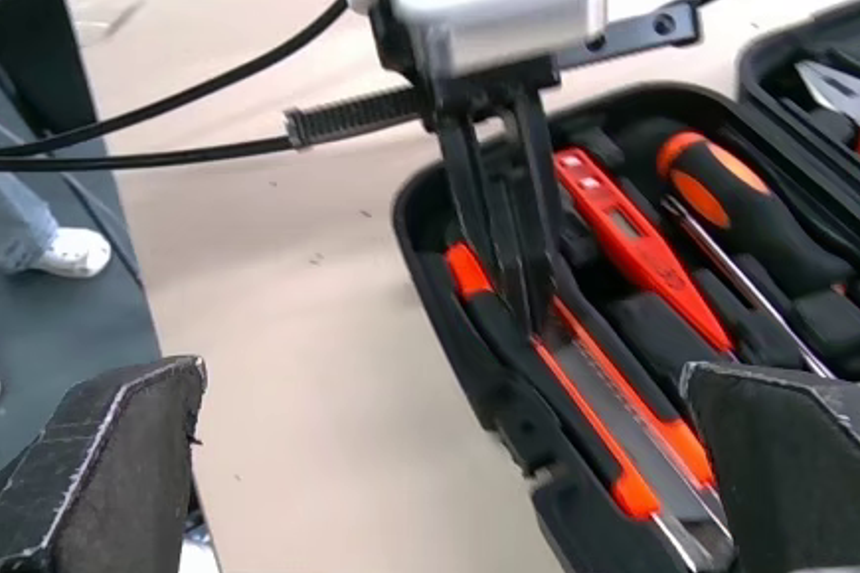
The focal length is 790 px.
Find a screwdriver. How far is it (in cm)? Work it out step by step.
Position in the image: (637, 249)
Endpoints: (623, 272), (662, 238)
Apparent size = √((662 - 623)² + (272 - 238)²) = 52 px
Physical size ≈ 1.8 cm
Depth = focal length × physical size / apparent size = 790 × 1.8 / 52 = 27.3 cm
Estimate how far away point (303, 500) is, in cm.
25.0
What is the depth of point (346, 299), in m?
0.30
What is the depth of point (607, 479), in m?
0.22
